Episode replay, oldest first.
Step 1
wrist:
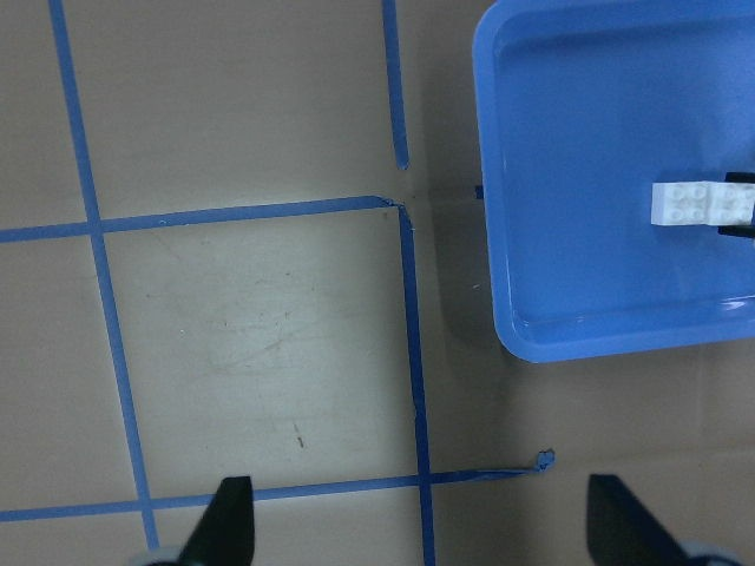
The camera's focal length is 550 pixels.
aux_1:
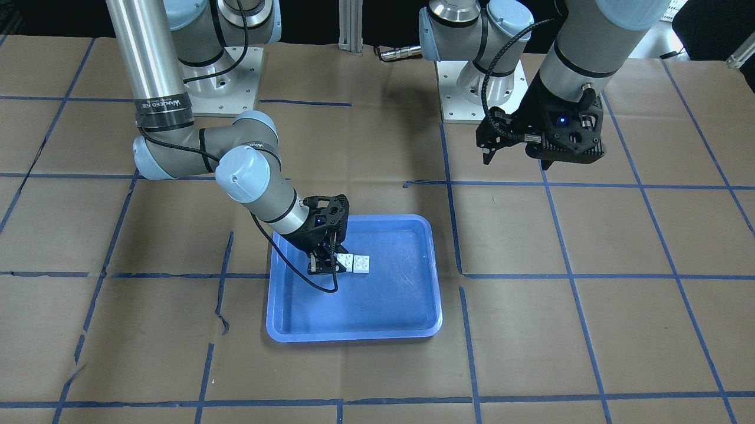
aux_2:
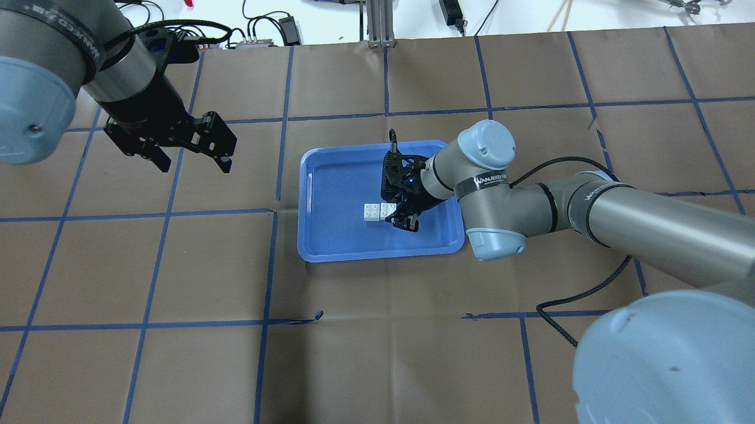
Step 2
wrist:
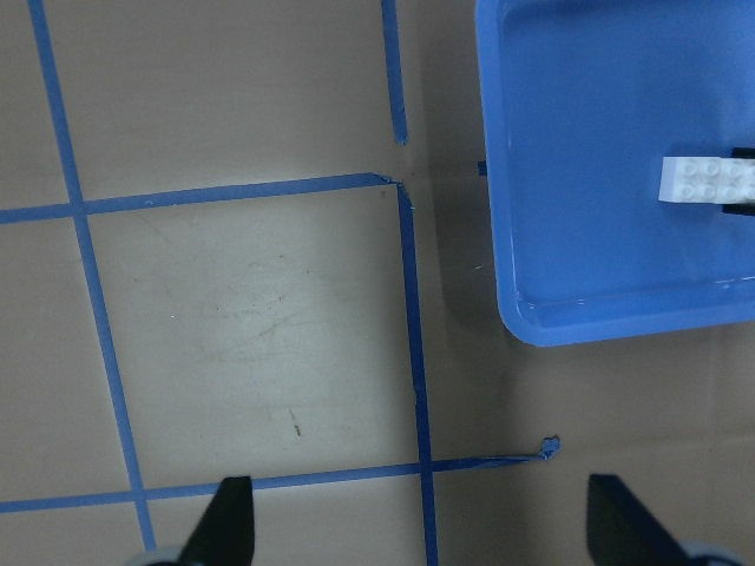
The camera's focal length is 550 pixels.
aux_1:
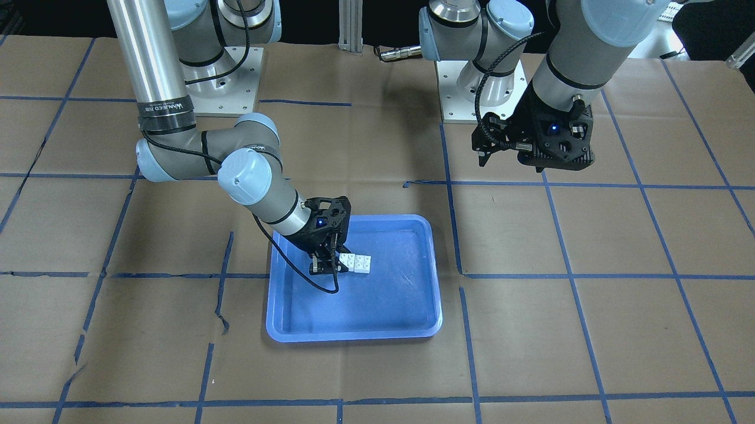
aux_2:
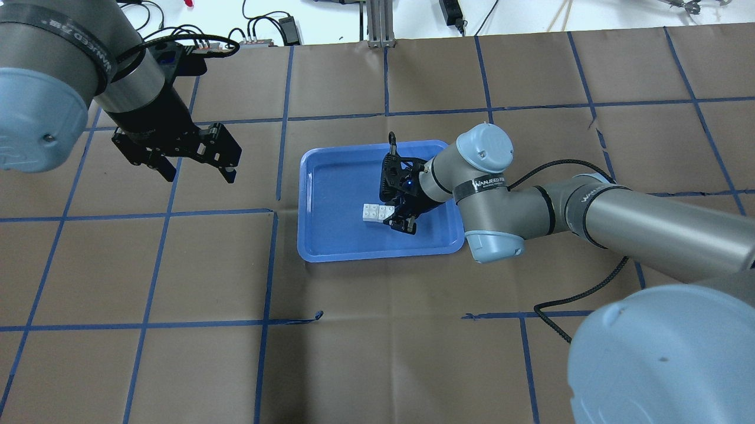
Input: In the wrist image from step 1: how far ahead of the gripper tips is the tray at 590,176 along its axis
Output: Approximately 279 mm.
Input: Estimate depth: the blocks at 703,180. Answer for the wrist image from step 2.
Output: Approximately 388 mm.
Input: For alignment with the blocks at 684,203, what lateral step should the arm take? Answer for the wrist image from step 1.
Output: Right by 213 mm.
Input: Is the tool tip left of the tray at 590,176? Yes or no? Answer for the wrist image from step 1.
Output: Yes.
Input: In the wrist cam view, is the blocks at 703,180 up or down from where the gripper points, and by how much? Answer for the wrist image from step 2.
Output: Up by 106 mm.
